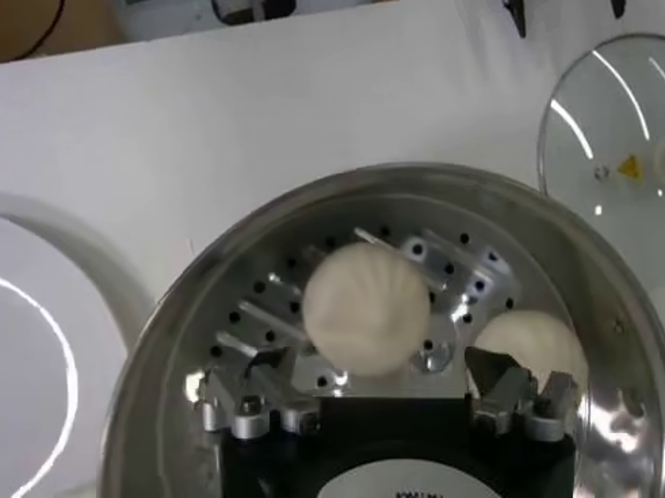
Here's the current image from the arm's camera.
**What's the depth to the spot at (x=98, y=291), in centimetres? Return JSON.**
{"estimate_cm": 37.5}

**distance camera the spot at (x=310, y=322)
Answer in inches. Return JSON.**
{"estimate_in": 9.7}

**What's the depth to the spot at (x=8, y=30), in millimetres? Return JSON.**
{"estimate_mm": 1018}

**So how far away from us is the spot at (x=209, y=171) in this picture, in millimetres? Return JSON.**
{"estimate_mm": 414}

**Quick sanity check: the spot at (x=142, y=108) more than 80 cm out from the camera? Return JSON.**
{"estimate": false}

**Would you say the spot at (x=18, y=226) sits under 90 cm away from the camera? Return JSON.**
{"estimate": true}

